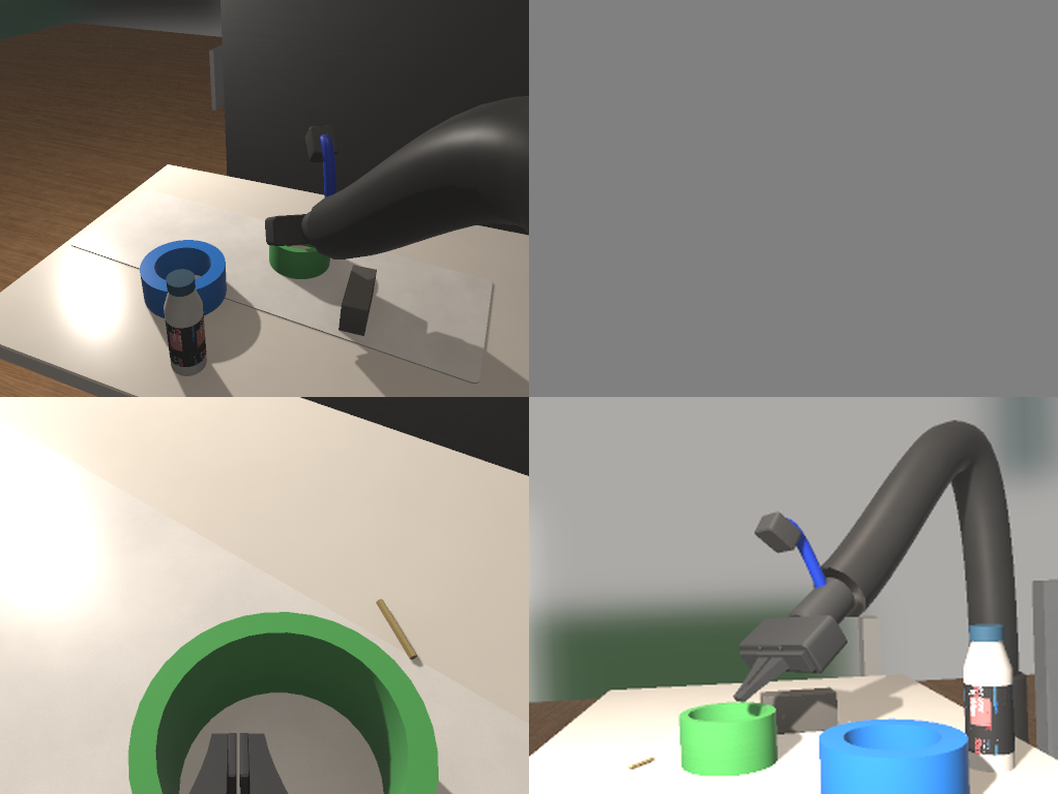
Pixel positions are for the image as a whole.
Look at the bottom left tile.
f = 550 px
Operator: Which is at less depth: pixel (x=528, y=412) or pixel (x=521, y=661)? Return JSON.
Robot: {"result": "pixel (x=521, y=661)"}
Operator: Which is at less depth: pixel (x=66, y=449) or pixel (x=217, y=638)? Return JSON.
Robot: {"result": "pixel (x=217, y=638)"}
Operator: Which is at less depth: pixel (x=273, y=405) or pixel (x=141, y=544)? Return JSON.
Robot: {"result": "pixel (x=141, y=544)"}
Operator: Now find how far pixel (x=521, y=661) is from pixel (x=217, y=638). Answer in cm. Return JSON.
Robot: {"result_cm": 13.4}
Operator: What depth would a depth sensor at the camera report for pixel (x=18, y=406)? Answer in cm. Return JSON.
Robot: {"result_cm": 35.1}
Operator: Could you tell me how far apart pixel (x=66, y=449) and pixel (x=18, y=406) really are? Answer in cm. Return JSON.
Robot: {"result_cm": 6.0}
Operator: Give me the direct distance from pixel (x=141, y=544) to pixel (x=528, y=412). Answer in cm. Return JSON.
Robot: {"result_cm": 49.0}
